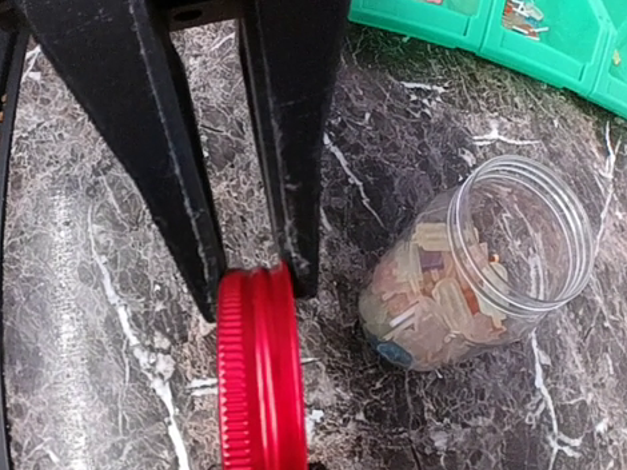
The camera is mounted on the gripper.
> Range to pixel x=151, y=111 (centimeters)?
About 6.9 cm.
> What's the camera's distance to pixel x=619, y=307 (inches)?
About 12.2 in.
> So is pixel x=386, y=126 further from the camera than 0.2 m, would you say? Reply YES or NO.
YES.
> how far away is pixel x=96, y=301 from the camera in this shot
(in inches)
About 9.4 in.
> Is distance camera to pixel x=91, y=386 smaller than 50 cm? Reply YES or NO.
YES.
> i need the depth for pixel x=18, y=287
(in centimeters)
About 23.1 cm.
